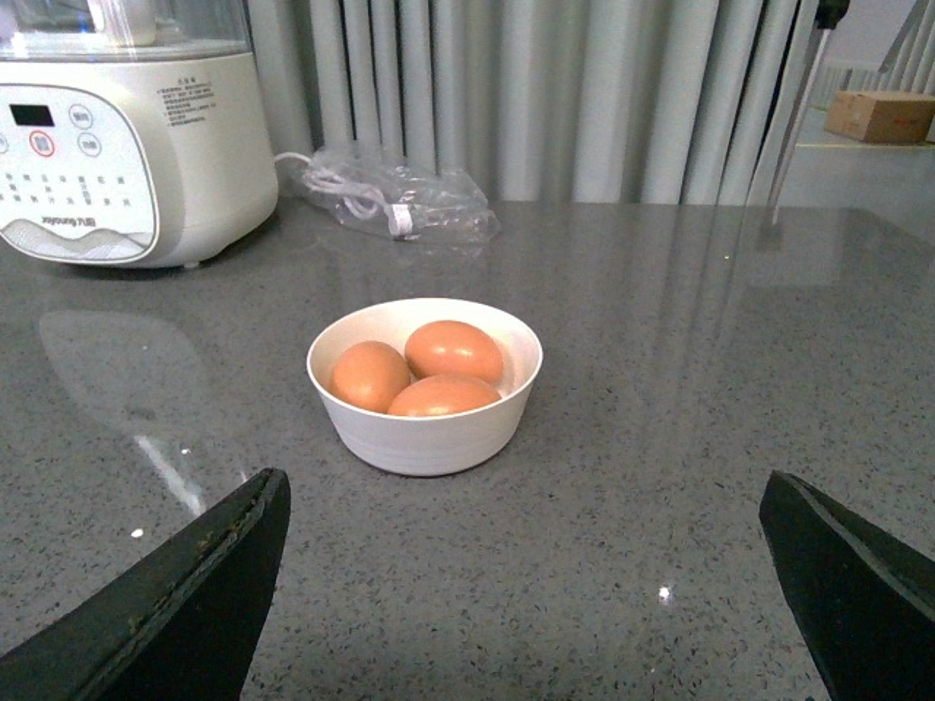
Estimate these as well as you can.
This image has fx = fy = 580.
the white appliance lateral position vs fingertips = Left by 10 in.
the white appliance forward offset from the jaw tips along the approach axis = 14 in.
